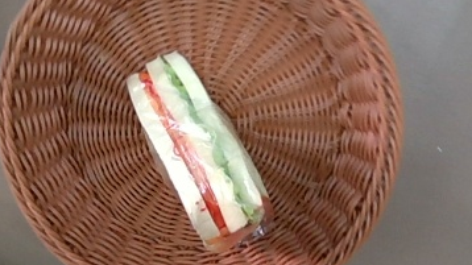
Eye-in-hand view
**Suppose the robot's fingers can barely span the basket at (77,207). Would they span the sandwich?**
Yes

**In a smallest-to-largest lineup, would putting the basket at (77,207) before the sandwich be a mistake?**
Yes

